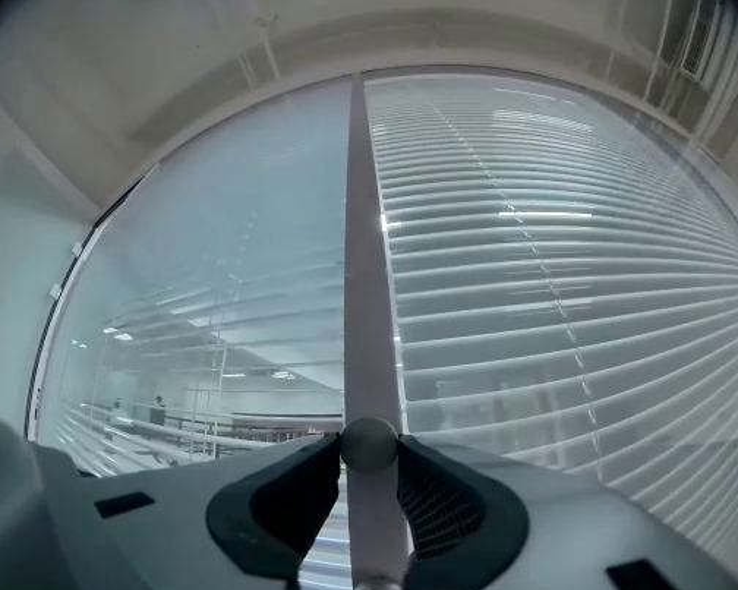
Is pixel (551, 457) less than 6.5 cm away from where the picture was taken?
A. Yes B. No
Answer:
B
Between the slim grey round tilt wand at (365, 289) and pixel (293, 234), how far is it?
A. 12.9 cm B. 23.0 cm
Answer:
A
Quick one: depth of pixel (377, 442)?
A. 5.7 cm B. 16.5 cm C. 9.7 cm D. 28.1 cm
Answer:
C
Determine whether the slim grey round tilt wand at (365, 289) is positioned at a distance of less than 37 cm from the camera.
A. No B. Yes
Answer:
B
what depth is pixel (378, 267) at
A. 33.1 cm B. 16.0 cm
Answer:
B
